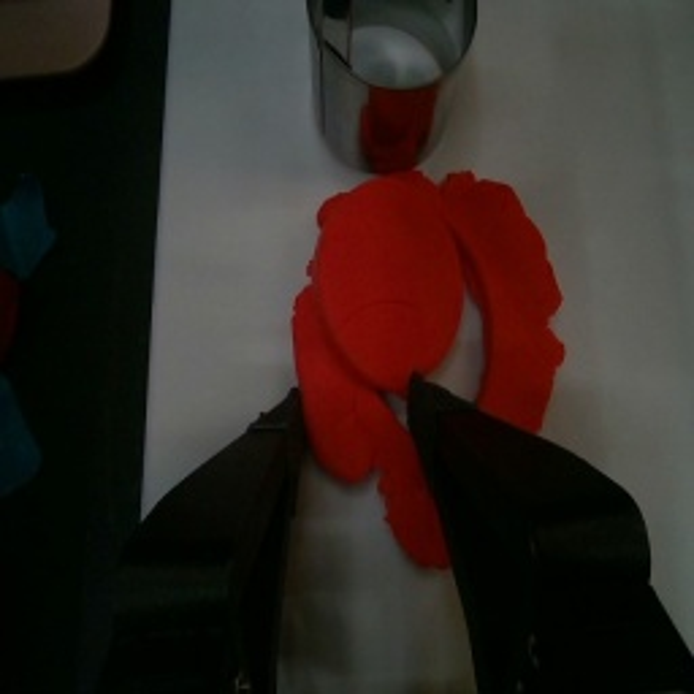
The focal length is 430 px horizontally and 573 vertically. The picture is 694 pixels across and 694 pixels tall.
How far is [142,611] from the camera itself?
0.069 meters

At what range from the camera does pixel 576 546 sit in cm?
7.1

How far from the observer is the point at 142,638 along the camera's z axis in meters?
0.069

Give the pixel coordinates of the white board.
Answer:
(624, 164)

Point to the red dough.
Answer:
[407, 286]
